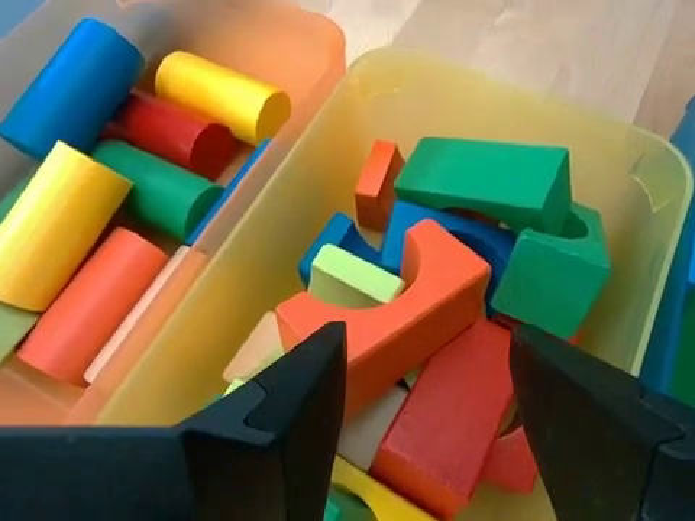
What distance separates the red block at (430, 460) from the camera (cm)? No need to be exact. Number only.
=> 14
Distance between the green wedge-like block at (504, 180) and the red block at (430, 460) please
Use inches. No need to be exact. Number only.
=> 4
